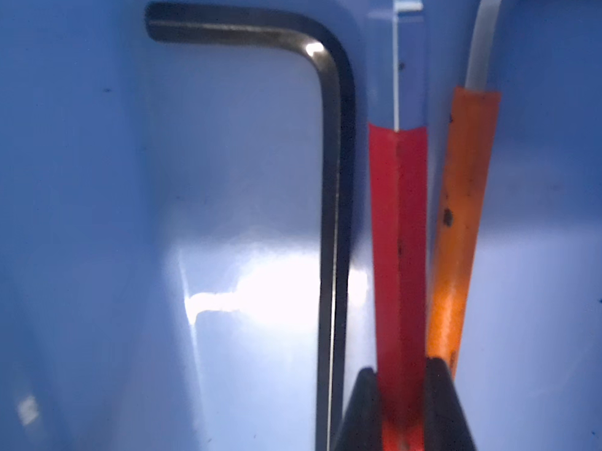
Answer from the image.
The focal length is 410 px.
(1) How far off is the orange-sleeved hex key located at [464, 207] from whoever took this picture (cm)? Just the number.
Solution: 9.9
(2) Which has the larger depth value, the point at [182, 383] or the black hex key located at [333, 169]?
Solution: point at [182, 383]
(3) Length of the straight line joining the black hex key located at [333, 169] and the orange-sleeved hex key located at [464, 207] (cm)? Just the number.
Solution: 3.4
(4) Ranking the point at [411, 393] and the point at [371, 339] by distance from the camera, which comes out farther?
Solution: point at [371, 339]
(5) The point at [311, 405]: more than 27 centimeters from the lens or not?
Solution: no
